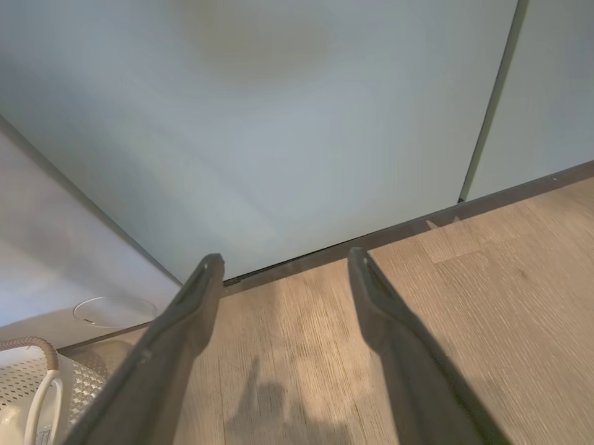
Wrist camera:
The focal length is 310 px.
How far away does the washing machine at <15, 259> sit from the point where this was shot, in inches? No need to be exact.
12 inches
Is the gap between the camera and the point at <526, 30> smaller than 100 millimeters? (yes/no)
No
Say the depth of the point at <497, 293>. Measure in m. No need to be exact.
0.45 meters
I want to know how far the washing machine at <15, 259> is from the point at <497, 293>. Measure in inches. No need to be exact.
25 inches
